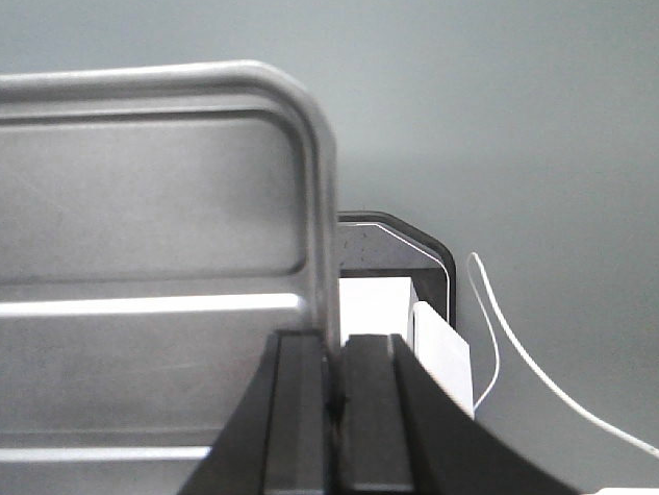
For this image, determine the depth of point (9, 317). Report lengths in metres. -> roughly 0.128 m
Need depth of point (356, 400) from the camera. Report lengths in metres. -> roughly 0.097 m
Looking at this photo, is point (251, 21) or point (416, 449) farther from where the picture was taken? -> point (251, 21)
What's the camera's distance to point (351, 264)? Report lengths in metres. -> roughly 1.158 m
